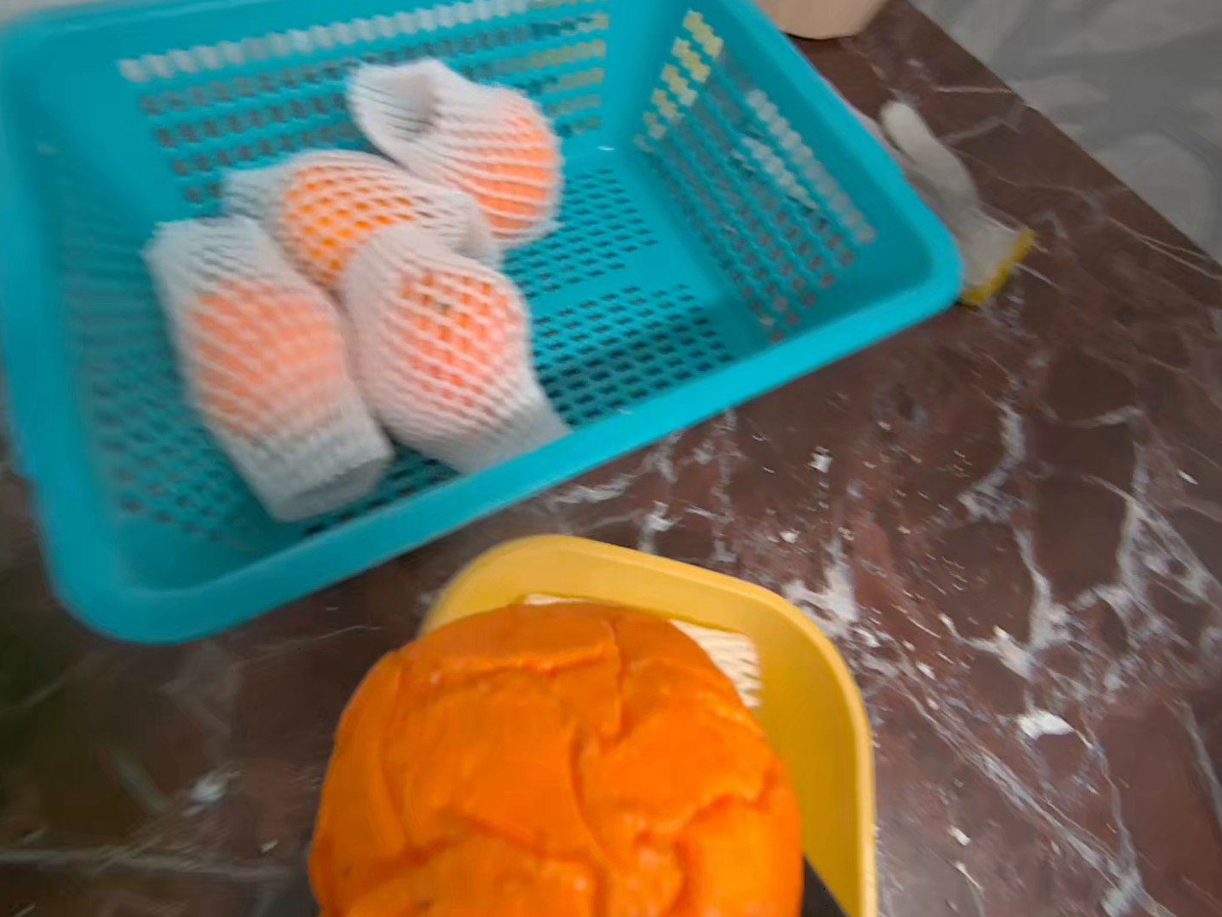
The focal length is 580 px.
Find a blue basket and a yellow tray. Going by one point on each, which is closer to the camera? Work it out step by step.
Blue basket: at (745, 249), depth ~ 33.4 cm
Yellow tray: at (813, 718), depth ~ 22.0 cm
Depths: 22.0 < 33.4
Answer: yellow tray
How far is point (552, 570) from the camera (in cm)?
23.1
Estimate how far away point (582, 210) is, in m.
0.374
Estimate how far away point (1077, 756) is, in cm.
28.0
